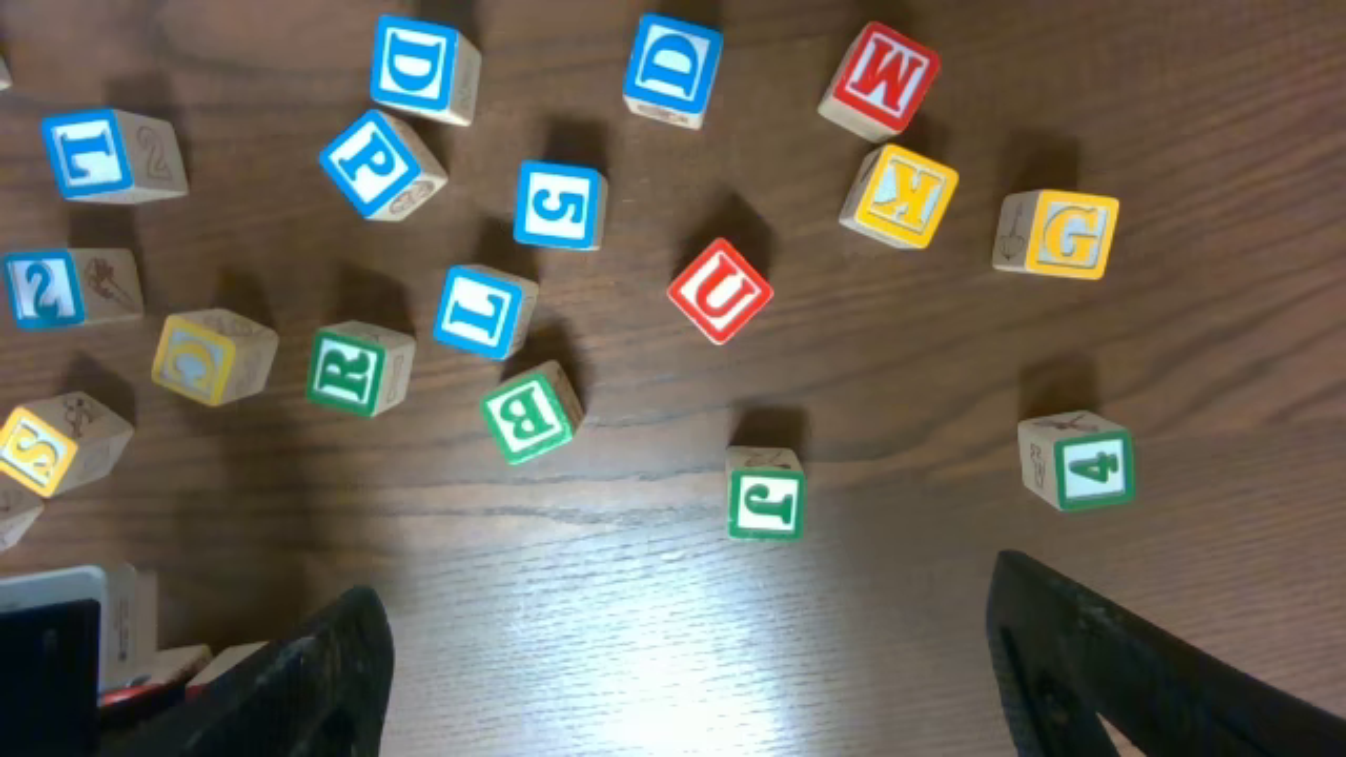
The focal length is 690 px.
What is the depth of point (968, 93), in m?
0.273
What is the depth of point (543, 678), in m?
0.326
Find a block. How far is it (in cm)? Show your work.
Location: (217, 348)
Edges: (199, 400), (229, 312)
Size in pixels = √((229 − 199)² + (400 − 312)²) = 93 px
True size ≈ 3.9 cm
Distance = focal length × true size / size in pixels = 690 × 3.9 / 93 = 28.9 cm
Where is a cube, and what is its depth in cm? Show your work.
Location: (1077, 455)
Edges: (1071, 412), (1083, 508)
Size in pixels = √((1083 − 1071)² + (508 − 412)²) = 97 px
True size ≈ 4.0 cm
Distance = focal length × true size / size in pixels = 690 × 4.0 / 97 = 28.5 cm
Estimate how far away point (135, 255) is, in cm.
29.6
